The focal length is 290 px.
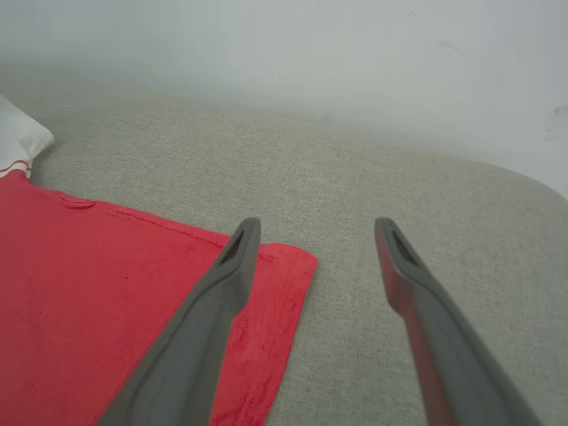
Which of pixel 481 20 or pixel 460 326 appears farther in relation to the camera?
pixel 481 20

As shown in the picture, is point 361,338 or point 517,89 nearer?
point 361,338

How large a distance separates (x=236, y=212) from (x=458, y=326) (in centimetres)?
22.7

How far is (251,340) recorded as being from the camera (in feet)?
0.687

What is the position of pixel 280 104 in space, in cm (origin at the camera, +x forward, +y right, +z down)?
(51.6, -0.6, -19.5)

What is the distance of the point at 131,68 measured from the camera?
1.836ft

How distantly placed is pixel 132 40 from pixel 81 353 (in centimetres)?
50.9

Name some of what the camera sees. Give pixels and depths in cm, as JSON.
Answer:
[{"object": "hem", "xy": [286, 265], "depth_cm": 23.0}]

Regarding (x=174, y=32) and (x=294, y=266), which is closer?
(x=294, y=266)

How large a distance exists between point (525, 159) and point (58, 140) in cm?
65.7

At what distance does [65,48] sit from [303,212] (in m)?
0.616

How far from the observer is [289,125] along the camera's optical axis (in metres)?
0.363

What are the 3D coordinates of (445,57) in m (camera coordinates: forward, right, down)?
(0.368, 0.221, -0.214)

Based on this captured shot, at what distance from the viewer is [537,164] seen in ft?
1.434

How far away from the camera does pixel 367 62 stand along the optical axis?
0.408m

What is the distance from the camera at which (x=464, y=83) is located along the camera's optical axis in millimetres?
384

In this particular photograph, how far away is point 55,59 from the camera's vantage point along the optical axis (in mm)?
605

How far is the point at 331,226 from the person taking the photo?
0.265 metres
